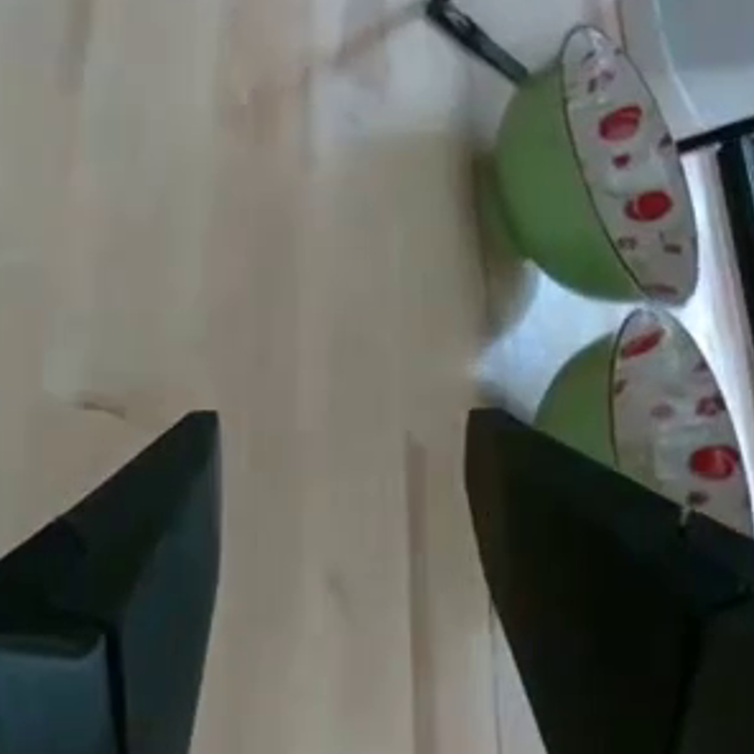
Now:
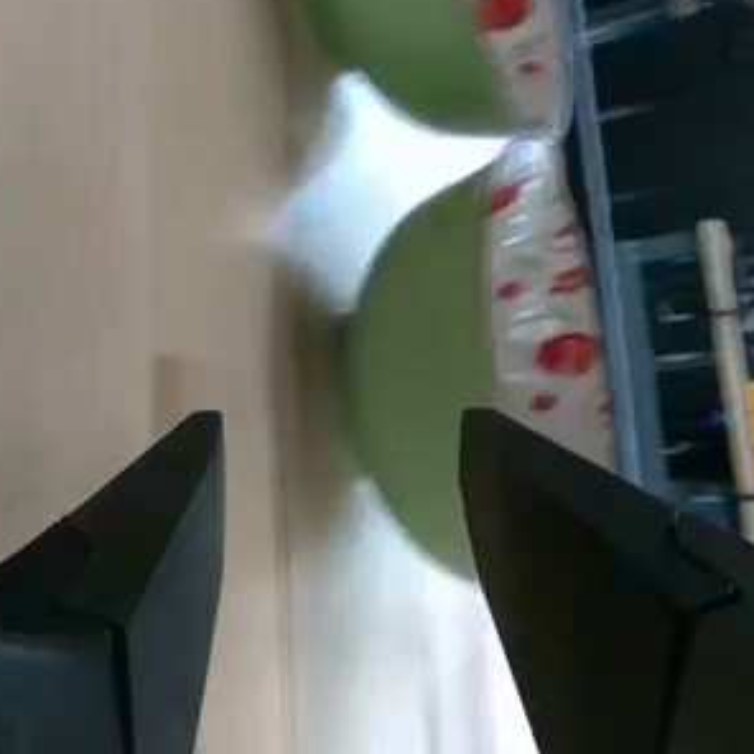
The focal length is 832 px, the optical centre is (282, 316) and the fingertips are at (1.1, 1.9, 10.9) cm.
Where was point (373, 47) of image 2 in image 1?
[541, 245]
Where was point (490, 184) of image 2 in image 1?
[629, 331]
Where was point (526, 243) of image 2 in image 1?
[670, 375]
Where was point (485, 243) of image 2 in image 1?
[631, 374]
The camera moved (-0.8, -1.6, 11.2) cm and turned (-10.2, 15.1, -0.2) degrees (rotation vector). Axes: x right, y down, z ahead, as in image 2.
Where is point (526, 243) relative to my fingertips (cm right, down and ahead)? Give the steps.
Same point in image 1: (670, 375)
Lens distortion: small
Without the rotation = (670, 375) rotated by (10.2, -15.1, 0.2) degrees = (428, 228)
Shift in x = 428 − 526 = -98 px
Pixels from centre = 428 − 282 = 146 px
Depth = (focal length × move right − pixels from centre × move ahead) ÷ shift = (832 × (-0.8) − 146 × 11.2) ÷ (-98) = (-665.6 − 1635.2) ÷ (-98) = -2300.8 ÷ (-98) = 23.5 cm
Right of the camera = (x − centre x) × depth ÷ focal length = (526 − 282) × 23.5 ÷ 832 = 6.9 cm
Down from the camera = (y − centre y) × depth ÷ focal length = (243 − 316) × 23.5 ÷ 832 = -2.1 cm
Offset = (right, down, depth) − fingertips = (6.9, -2.1, 23.5) − (1.1, 1.9, 10.9) = (5.8, -4.0, 12.6) cm
Would the fingertips close on that exact spot? no
